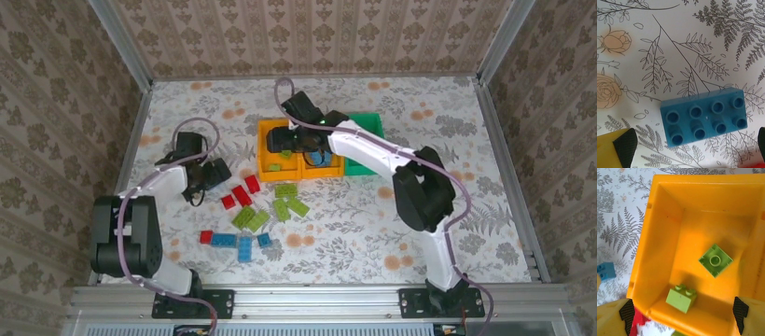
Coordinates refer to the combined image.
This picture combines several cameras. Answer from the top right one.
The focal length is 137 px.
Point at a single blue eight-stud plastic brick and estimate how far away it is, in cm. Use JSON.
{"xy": [704, 117], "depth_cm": 9.8}
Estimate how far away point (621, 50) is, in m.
0.10
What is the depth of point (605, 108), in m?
0.10
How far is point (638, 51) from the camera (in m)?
0.10
